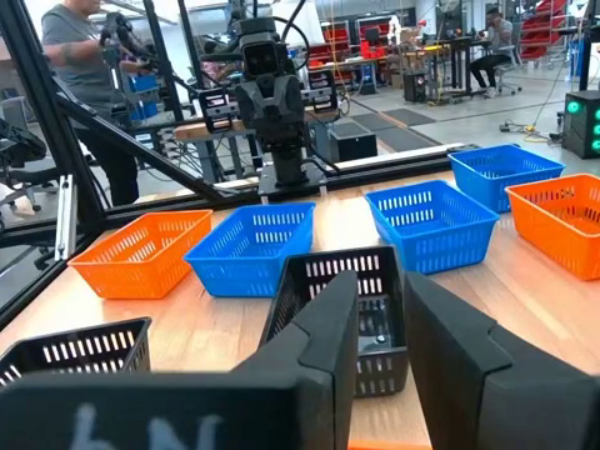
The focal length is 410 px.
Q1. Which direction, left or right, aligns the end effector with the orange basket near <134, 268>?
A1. Hmm, left.

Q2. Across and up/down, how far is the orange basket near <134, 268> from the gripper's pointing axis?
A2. Move 246 millimeters to the left and 146 millimeters down.

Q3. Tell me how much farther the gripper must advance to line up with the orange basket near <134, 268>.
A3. It's 306 millimeters.

